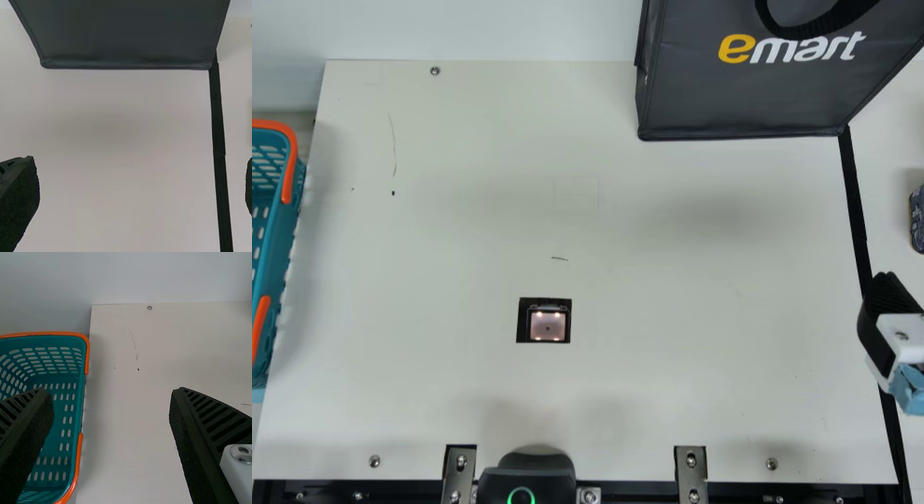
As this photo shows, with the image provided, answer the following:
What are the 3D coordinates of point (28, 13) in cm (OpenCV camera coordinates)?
(-13.3, -15.4, 45.0)

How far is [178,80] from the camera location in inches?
20.68

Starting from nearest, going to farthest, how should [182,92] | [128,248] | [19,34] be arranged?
[128,248]
[182,92]
[19,34]

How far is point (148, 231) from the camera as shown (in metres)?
0.41

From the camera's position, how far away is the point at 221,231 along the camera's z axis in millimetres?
403

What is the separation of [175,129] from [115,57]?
159 mm

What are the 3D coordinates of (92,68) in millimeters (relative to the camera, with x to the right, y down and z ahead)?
(-56, -99, 545)

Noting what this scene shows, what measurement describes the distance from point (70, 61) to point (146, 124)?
0.17 m

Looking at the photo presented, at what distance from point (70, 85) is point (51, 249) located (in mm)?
262

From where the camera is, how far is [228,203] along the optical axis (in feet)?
1.38

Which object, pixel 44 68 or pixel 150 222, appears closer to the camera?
pixel 150 222

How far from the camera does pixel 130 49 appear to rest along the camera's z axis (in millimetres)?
503

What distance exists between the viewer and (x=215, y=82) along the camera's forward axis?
20.41 inches

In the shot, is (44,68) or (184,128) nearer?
(184,128)

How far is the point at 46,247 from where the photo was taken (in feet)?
1.35

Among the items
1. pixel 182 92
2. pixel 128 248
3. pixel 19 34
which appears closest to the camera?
pixel 128 248

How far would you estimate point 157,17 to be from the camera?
434 millimetres

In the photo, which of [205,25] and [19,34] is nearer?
[205,25]

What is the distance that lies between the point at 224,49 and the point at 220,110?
131 mm

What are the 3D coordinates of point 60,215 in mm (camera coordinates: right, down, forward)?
(-90, 124, 431)

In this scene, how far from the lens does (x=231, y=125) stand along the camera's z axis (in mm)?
479

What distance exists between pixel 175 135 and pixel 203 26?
0.17 metres

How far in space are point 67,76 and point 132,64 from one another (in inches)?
4.41
